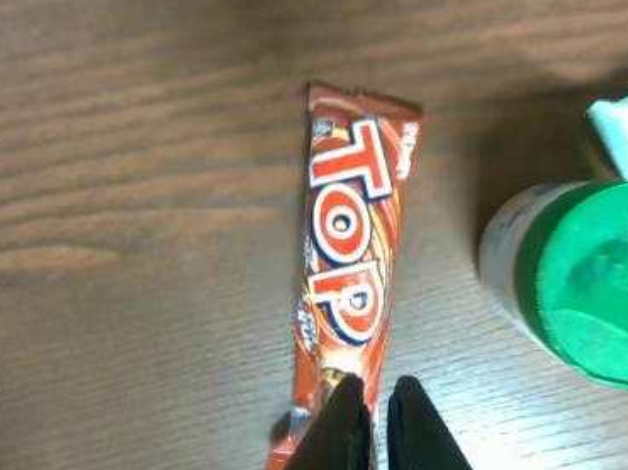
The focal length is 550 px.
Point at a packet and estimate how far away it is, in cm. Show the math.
Position in the image: (365, 124)
Edges: (301, 281), (392, 291)
Span in pixels = sqrt((392 - 301)^2 + (291 - 281)^2) = 92 px
Physical span: about 4.0 cm
Distance = focal length * physical span / span in pixels = 550 * 4.0 / 92 = 23.9 cm
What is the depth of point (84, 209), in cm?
24.1
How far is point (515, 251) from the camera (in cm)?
19.5
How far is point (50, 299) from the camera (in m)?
0.242
